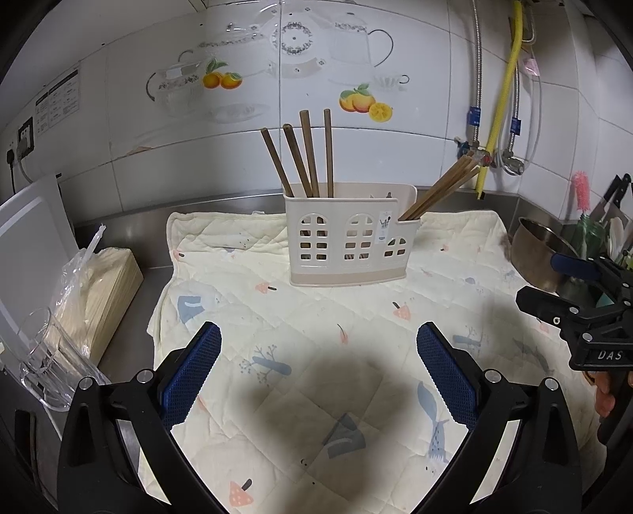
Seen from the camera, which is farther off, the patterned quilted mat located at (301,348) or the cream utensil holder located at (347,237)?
The cream utensil holder is the more distant one.
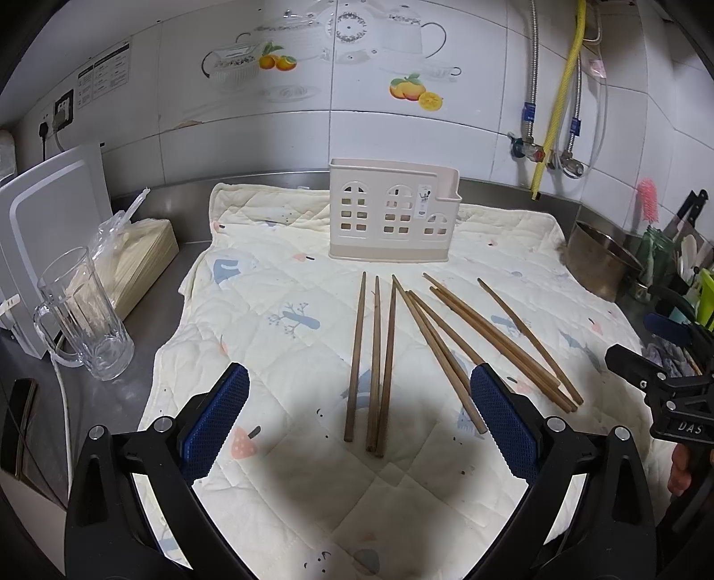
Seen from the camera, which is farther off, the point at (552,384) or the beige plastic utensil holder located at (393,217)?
The beige plastic utensil holder located at (393,217) is the more distant one.
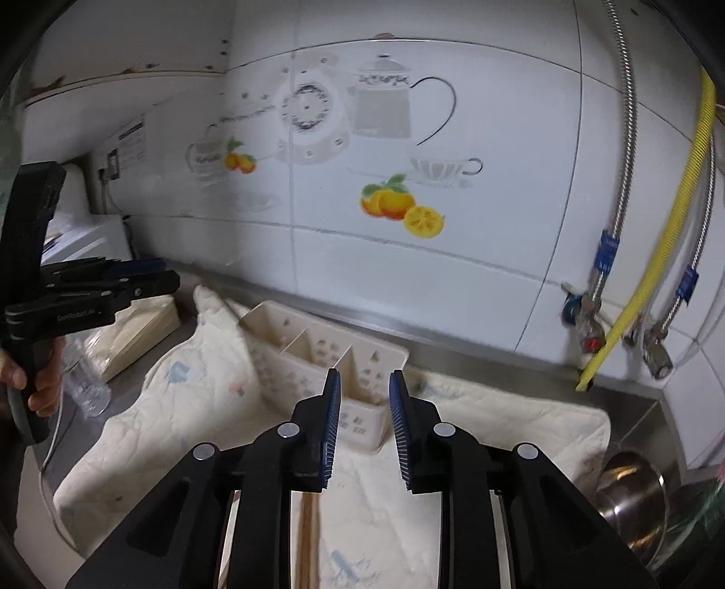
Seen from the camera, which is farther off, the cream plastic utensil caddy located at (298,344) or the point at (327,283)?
The point at (327,283) is the more distant one.
